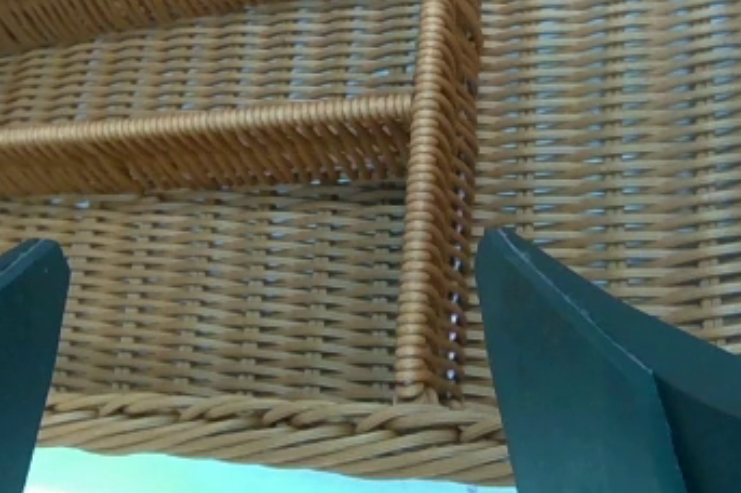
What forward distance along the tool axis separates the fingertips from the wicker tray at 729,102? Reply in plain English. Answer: Along where the gripper points, the separation between its tips and the wicker tray at 729,102 is 3.8in.
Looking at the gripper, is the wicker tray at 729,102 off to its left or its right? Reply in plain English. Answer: Relative to the gripper, the wicker tray at 729,102 is on the right.
